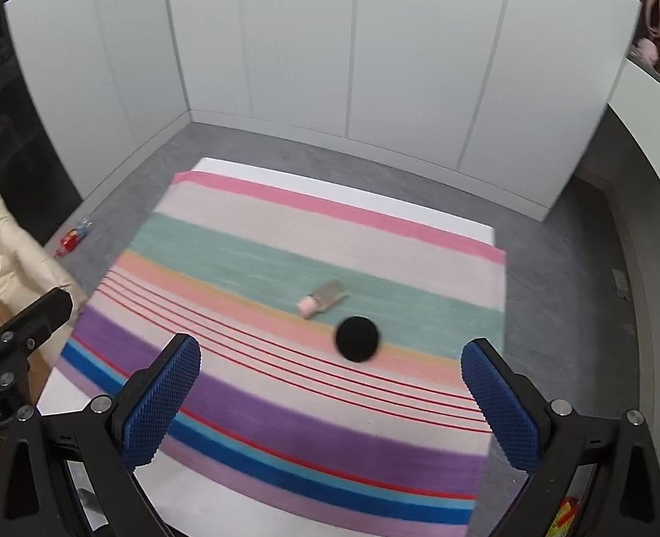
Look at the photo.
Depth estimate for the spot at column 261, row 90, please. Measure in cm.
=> 116.9 cm
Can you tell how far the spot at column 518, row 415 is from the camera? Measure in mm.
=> 67 mm
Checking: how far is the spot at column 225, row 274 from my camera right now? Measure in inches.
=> 15.9 in
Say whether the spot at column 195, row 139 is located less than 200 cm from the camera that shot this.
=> yes
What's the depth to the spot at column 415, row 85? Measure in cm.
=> 92.1 cm
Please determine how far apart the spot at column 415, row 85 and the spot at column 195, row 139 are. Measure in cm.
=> 106.0 cm
